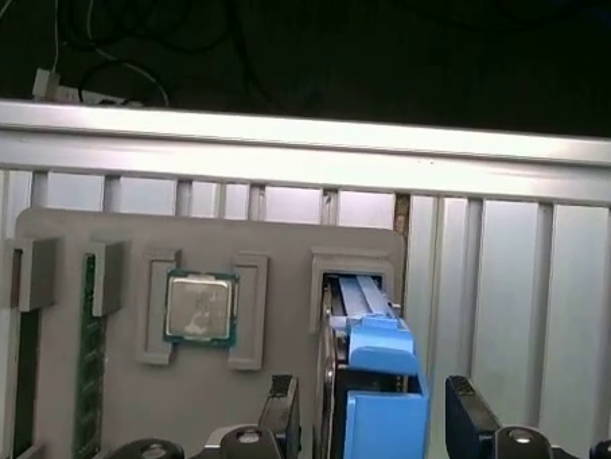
Width of the square silver processor chip please. Measure in centimeters. Answer in a sentence. -> The width of the square silver processor chip is 3.4 centimeters.
How far into the scene is the square silver processor chip, counting from the camera? Measure in centimeters. Answer in a sentence. -> The square silver processor chip sits 27.0 centimeters from the camera.
